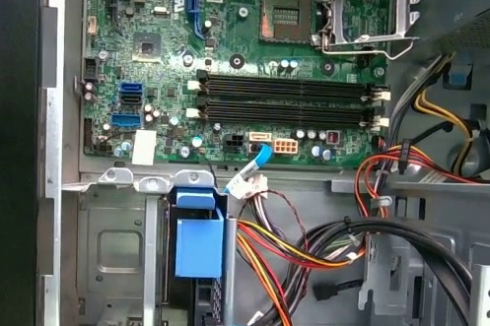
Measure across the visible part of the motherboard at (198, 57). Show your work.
Real size: about 24.3 cm
Opposite edges: (84, 55), (385, 62)
Size in pixels = sqrt((385 - 84)^2 + (62 - 55)^2) = 301 px
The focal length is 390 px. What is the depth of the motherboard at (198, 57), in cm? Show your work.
Distance = focal length * real size / size in pixels = 390 * 24.3 / 301 = 31.5 cm
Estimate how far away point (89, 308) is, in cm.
32.5
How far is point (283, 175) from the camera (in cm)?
32.8
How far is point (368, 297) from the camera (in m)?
0.29
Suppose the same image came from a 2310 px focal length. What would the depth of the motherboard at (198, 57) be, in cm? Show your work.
Distance = focal length * real size / size in pixels = 2310 * 24.3 / 301 = 186.5 cm
